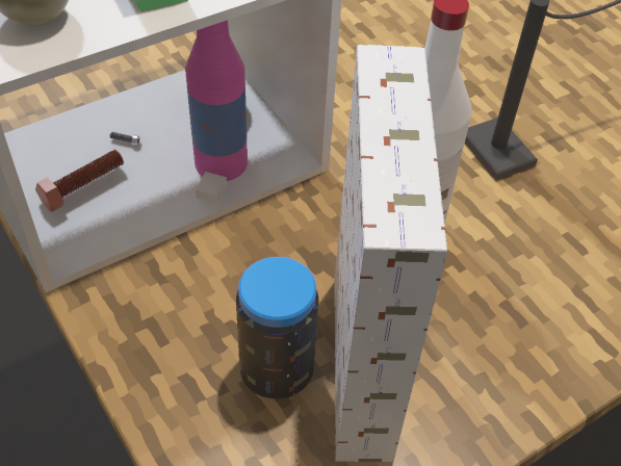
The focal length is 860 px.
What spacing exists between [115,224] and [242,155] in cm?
15.6

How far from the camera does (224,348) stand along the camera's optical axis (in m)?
0.849

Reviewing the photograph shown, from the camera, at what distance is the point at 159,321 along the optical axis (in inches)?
34.09

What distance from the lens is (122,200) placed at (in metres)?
0.950

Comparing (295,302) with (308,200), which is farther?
(308,200)

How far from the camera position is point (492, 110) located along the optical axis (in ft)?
3.541

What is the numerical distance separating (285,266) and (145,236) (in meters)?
0.235

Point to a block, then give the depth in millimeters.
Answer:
[211, 187], 948 millimeters

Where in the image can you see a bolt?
(76, 180)

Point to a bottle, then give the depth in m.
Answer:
[217,103], 0.882 m

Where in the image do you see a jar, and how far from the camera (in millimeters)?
[277,327], 719 millimeters

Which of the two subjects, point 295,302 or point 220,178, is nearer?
point 295,302

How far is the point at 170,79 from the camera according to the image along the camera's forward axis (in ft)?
3.532

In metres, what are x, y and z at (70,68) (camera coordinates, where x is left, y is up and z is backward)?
(0.194, 0.133, -0.709)

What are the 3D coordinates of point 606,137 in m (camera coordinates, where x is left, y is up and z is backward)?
(-0.368, 0.118, -1.056)

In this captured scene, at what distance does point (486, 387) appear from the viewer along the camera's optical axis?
0.830 m

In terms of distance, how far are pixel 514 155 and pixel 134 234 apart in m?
0.445

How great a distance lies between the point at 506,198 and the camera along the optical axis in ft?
3.237

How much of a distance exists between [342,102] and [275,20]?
17.1 cm

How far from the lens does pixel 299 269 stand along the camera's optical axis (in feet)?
2.432
